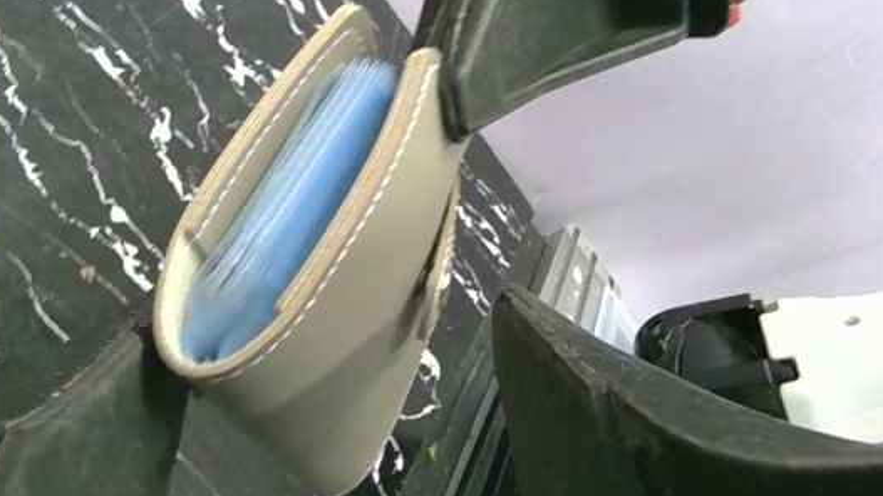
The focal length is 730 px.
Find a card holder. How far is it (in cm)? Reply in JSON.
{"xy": [310, 389], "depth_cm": 11.9}
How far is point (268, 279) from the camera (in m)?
0.116
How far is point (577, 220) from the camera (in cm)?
65.8
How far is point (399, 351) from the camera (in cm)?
14.4
